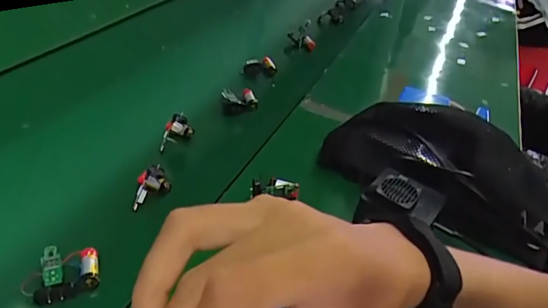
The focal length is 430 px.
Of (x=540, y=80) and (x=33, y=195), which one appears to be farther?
(x=540, y=80)

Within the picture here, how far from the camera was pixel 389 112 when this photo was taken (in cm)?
54.2

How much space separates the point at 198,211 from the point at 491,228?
1.392ft

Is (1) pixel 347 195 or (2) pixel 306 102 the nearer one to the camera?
(1) pixel 347 195

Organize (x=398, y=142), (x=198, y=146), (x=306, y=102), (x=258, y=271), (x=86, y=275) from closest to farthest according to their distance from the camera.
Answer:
(x=258, y=271) < (x=86, y=275) < (x=398, y=142) < (x=198, y=146) < (x=306, y=102)

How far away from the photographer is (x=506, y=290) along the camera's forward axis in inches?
11.88

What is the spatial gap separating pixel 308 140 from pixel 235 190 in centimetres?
13.5

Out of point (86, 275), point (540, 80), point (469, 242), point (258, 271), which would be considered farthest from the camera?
point (540, 80)

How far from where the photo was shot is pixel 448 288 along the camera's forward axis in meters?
0.224

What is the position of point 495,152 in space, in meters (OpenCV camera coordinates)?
(0.313, -0.002, 0.607)

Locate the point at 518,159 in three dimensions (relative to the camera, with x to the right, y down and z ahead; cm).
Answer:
(36.4, 0.8, 63.8)

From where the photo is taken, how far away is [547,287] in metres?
0.321

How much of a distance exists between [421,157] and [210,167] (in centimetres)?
28.4

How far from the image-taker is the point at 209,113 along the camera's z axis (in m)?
0.634

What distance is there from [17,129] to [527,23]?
6.396ft

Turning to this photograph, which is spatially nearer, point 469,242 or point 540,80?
point 469,242

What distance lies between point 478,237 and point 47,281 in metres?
0.441

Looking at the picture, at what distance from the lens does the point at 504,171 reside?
2.064 feet

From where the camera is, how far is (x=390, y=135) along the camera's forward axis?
0.533m

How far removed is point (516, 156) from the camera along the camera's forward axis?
634mm

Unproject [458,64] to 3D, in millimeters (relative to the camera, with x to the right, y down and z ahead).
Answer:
(400, -194, 931)

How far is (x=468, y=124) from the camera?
0.565 m

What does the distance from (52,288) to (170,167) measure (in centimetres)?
23.6
